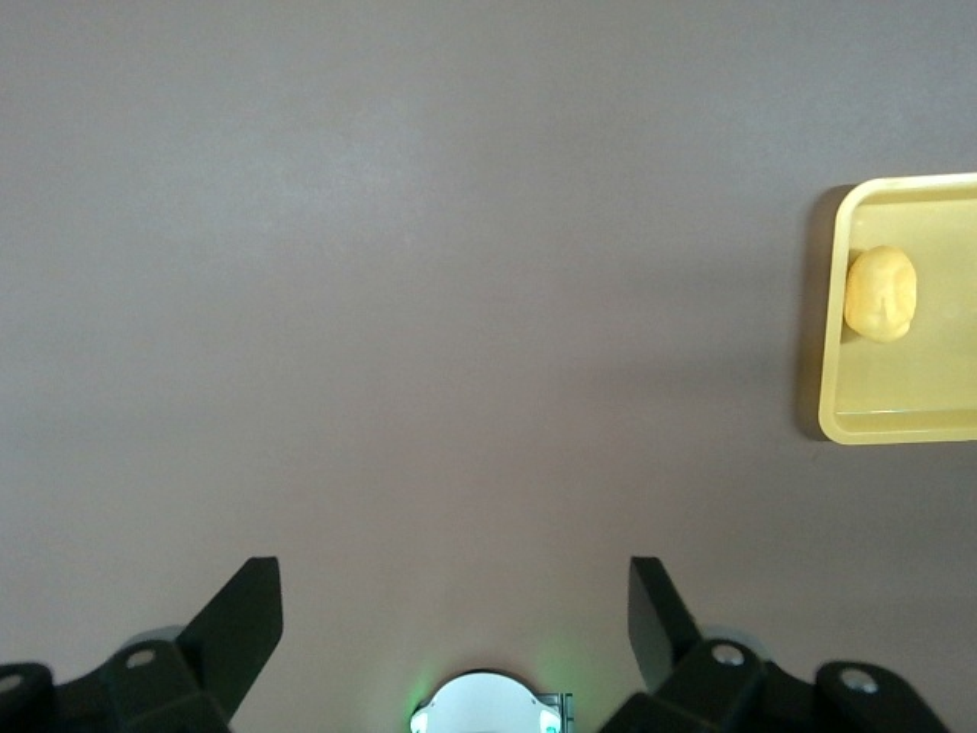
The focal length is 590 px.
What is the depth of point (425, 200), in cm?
59.1
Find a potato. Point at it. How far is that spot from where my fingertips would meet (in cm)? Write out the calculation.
Where the fingertips would meet: pixel (456, 596), depth ~ 16.4 cm
Potato: pixel (881, 295), depth ~ 55.2 cm
Ahead = object depth - fingertip depth = 55.2 - 16.4 = 38.8 cm
Right of the fingertips ~ 37.6 cm
Down from the fingertips ~ -13.5 cm
Distance = sqrt(ahead**2 + right**2 + down**2) = sqrt(38.8**2 + 37.6**2 + (-13.5)**2) = 55.7 cm
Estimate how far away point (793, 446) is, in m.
0.632
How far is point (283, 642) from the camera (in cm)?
72.9
